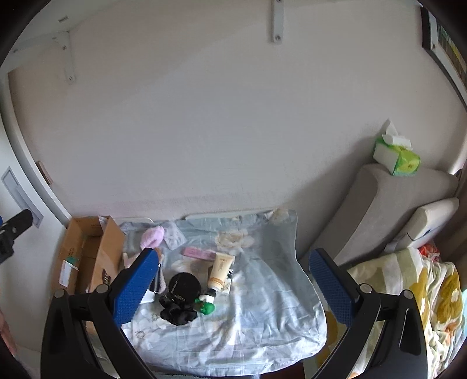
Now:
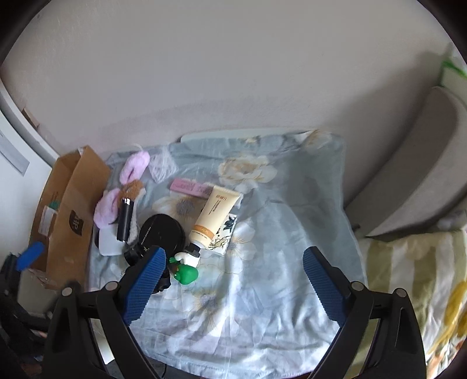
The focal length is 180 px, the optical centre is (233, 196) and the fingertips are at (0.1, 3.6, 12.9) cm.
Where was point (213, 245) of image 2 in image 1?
[222, 289]
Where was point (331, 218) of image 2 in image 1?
[290, 264]
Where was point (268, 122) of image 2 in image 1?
[247, 207]
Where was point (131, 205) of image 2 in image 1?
[160, 267]
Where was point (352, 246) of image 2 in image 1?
[306, 279]
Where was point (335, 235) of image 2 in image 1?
[294, 274]
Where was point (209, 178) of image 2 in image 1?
[209, 247]
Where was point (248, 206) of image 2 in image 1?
[239, 263]
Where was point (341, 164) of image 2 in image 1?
[295, 232]
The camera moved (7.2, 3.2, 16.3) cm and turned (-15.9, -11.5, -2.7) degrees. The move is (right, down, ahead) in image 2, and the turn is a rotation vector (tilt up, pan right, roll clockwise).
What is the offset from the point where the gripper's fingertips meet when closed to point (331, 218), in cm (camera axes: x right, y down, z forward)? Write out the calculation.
In image 1: (290, 264)
Lens distortion: too large to triangulate
Estimated depth ~ 23.6 cm
Right of the camera ~ 14.3 cm
Down from the camera ~ 3.2 cm
Offset = (right, down, depth) - fingertips = (14.3, 3.2, 23.6) - (0.1, 3.6, 12.9) = (14.2, -0.4, 10.7) cm
Between the fingers? no
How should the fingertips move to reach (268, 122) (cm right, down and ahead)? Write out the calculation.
In image 1: (247, 207)
Lens distortion: too large to triangulate
Estimated depth ~ 29.3 cm
Right of the camera ~ 6.1 cm
Down from the camera ~ -12.9 cm
Offset = (right, down, depth) - fingertips = (6.1, -12.9, 29.3) - (0.1, 3.6, 12.9) = (6.0, -16.5, 16.4) cm
Between the fingers? no
